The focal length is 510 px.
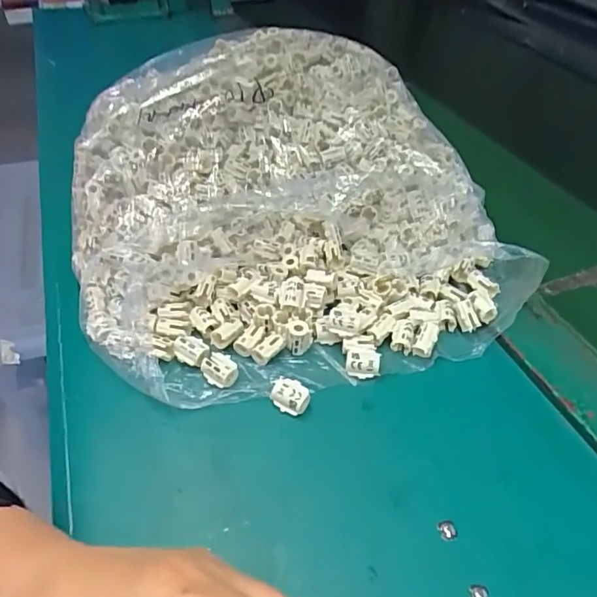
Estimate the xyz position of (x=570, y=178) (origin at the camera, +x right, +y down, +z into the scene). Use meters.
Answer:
(0.628, -0.277, 1.176)

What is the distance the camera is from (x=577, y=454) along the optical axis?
1.000 ft

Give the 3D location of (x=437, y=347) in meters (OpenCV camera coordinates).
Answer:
(0.098, 0.035, 0.359)

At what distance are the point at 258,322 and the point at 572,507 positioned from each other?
219mm

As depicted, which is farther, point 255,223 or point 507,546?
point 255,223

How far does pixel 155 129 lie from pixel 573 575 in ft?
1.442

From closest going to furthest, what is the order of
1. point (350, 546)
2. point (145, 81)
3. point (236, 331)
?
point (350, 546), point (236, 331), point (145, 81)

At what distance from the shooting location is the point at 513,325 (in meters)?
0.364

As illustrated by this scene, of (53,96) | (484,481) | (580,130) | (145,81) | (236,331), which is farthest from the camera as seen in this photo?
(580,130)

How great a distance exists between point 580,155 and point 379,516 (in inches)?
44.96

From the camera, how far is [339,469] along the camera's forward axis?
295 mm

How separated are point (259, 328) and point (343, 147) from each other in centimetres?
19.0

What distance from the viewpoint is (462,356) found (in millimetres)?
362

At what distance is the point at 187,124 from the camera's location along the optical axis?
442 millimetres

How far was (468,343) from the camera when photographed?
37.1 cm

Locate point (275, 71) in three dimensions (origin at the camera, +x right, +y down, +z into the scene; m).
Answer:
(-0.023, -0.228, 0.511)

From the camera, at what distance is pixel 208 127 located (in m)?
0.439

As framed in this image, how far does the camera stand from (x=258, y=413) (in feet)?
1.055

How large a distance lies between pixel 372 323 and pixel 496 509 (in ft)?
0.460

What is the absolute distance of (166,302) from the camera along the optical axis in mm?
371

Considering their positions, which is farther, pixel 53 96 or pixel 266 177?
pixel 53 96

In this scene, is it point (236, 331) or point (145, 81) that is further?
point (145, 81)

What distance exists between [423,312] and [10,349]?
27.46 inches
